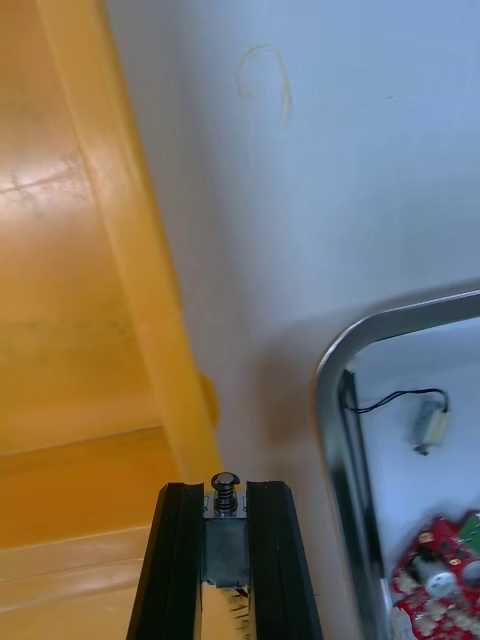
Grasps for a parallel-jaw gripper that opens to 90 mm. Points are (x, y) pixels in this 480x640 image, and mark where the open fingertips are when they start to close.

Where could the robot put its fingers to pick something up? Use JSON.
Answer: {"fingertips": [[398, 417], [452, 434]]}

